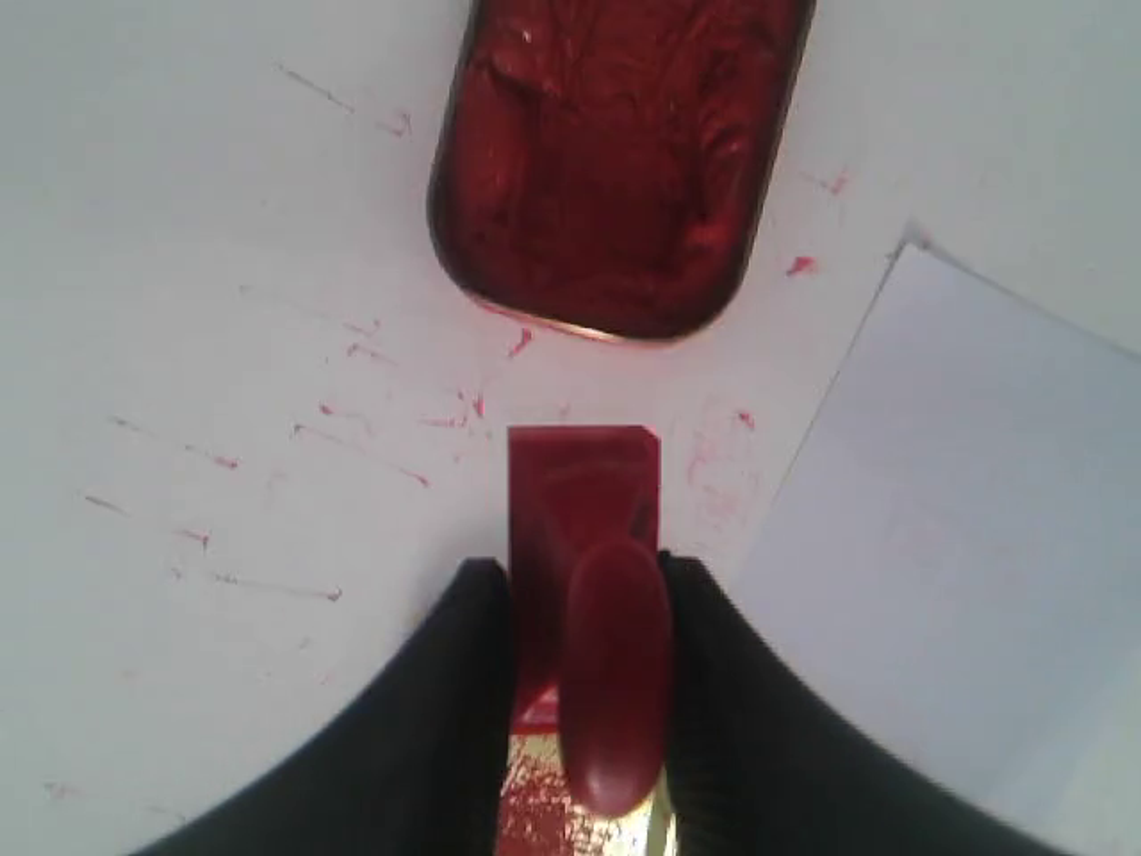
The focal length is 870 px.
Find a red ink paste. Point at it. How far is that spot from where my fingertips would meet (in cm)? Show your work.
Where the fingertips would meet: pixel (580, 622), depth ≈ 12.0 cm
Red ink paste: pixel (612, 132), depth ≈ 23.3 cm
Forward = object depth − fingertip depth = 23.3 − 12.0 = 11.3 cm
Right of the fingertips ≈ 1.0 cm
Down from the fingertips ≈ -9.9 cm
Distance = √(forward² + right² + down²) = √(11.3² + 1.0² + (-9.9)²) = 15.1 cm
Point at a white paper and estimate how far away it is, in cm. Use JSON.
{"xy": [945, 575], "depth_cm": 24.4}
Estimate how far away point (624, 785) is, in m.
0.09
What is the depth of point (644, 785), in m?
0.09
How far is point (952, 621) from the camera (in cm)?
24.4
